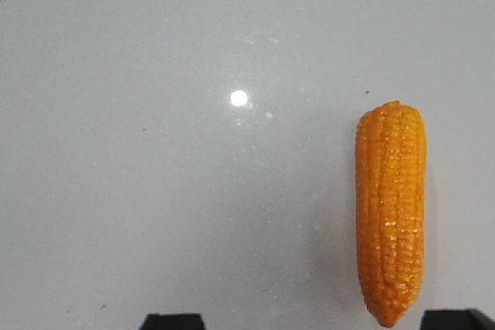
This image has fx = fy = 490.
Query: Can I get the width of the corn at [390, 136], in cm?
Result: That'd be about 3.8 cm.
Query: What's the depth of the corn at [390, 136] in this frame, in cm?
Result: Looks like 29.3 cm.
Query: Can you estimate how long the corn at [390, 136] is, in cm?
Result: around 13.4 cm
